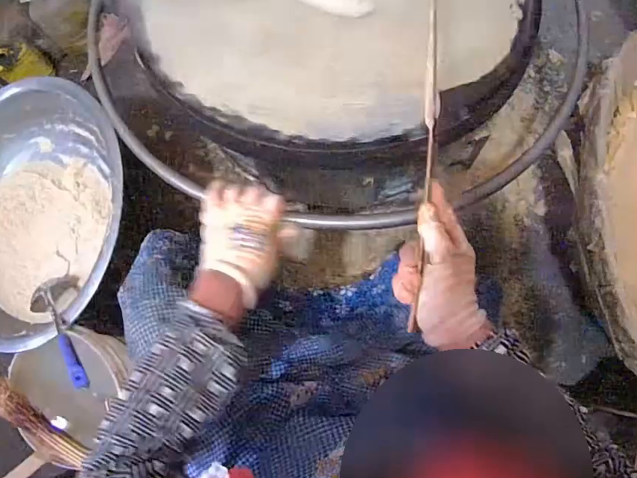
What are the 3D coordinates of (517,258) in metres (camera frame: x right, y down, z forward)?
(0.452, 0.055, 0.972)

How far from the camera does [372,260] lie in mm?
1042

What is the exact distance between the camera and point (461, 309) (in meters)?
0.413

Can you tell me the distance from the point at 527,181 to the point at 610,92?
1.444 feet

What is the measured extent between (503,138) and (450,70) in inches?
21.61

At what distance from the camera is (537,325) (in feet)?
3.120

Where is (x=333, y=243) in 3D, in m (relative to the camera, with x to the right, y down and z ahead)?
(0.034, 0.011, 1.057)

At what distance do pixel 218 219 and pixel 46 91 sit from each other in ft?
1.785

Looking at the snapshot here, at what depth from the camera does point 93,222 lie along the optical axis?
820 mm

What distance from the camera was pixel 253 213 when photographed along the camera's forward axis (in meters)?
0.523

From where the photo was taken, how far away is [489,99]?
0.536 metres

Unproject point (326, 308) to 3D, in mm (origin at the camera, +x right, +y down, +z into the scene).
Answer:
(15, 125, 819)

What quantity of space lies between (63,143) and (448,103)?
0.808 m

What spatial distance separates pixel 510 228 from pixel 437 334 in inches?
26.61

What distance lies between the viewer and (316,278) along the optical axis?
107.1 cm

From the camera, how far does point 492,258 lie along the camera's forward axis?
96.0 cm

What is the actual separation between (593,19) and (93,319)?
4.953 feet

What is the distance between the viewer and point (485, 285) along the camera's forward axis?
0.940m
